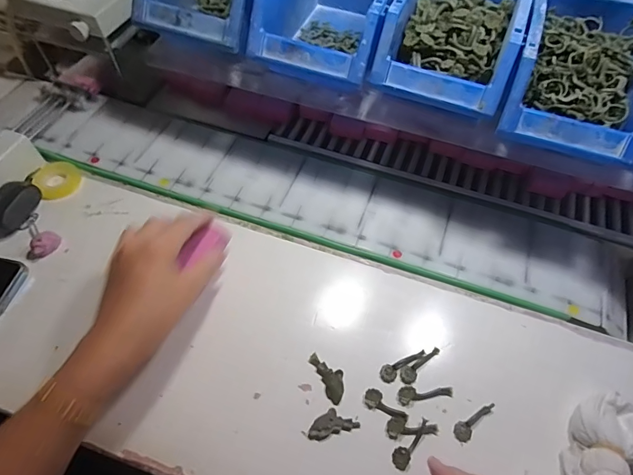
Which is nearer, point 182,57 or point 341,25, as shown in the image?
point 182,57

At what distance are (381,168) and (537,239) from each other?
0.20 metres

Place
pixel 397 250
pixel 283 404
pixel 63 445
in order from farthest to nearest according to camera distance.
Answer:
1. pixel 397 250
2. pixel 283 404
3. pixel 63 445

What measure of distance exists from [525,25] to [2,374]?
1.912ft

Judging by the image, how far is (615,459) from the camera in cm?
29.9

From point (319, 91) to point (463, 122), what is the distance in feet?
0.51

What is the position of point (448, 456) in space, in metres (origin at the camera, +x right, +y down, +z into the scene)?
(0.115, 0.190, 0.334)

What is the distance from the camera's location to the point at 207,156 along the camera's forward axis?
526 mm

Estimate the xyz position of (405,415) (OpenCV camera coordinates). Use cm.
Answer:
(7.9, 15.9, 35.0)

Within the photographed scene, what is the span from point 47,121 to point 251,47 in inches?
12.15

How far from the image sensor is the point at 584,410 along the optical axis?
338 mm

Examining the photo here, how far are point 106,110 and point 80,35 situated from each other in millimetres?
88

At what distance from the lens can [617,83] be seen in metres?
0.37

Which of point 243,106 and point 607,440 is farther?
point 243,106

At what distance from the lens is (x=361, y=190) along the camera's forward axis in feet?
1.63

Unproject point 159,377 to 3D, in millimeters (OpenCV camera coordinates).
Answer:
(-143, 129, 377)

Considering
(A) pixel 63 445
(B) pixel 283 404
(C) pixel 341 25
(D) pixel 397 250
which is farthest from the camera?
(C) pixel 341 25

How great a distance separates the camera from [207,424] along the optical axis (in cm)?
34.9

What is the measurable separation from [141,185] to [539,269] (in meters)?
0.47

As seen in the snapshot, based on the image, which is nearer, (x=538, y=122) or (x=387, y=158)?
(x=538, y=122)

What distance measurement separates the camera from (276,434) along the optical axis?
1.142 ft

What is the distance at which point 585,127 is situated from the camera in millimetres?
350

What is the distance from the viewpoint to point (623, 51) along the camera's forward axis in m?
0.39
